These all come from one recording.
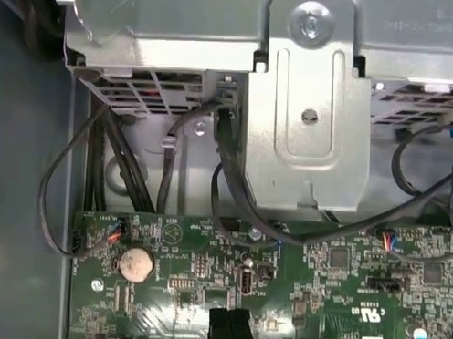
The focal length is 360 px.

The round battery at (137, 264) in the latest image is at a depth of 0.21 m.
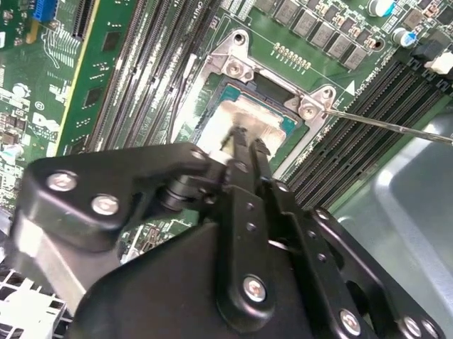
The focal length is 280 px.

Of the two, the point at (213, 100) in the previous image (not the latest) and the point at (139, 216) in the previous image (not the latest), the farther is the point at (139, 216) in the previous image (not the latest).
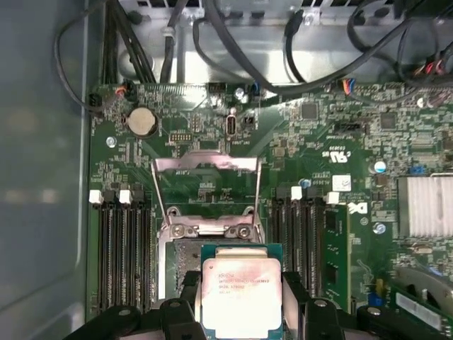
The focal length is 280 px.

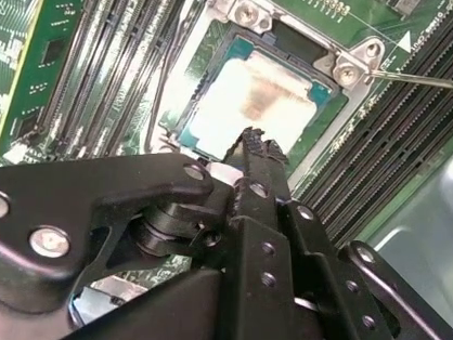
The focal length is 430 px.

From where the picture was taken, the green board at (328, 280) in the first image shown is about 0.22 m away.
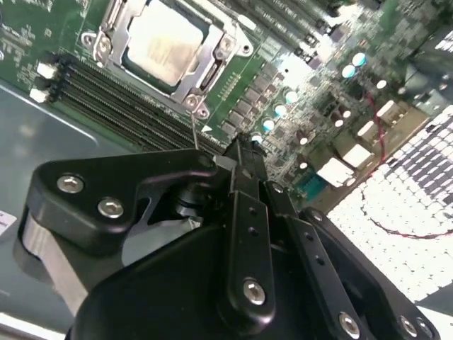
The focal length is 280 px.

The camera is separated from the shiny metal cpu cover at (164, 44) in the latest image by 0.18 m.
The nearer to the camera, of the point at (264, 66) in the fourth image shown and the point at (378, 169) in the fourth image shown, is the point at (264, 66) in the fourth image shown.
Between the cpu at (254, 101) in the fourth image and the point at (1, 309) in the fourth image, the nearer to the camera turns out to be the point at (1, 309) in the fourth image.
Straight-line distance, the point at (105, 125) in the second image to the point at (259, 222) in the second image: 0.12 m.
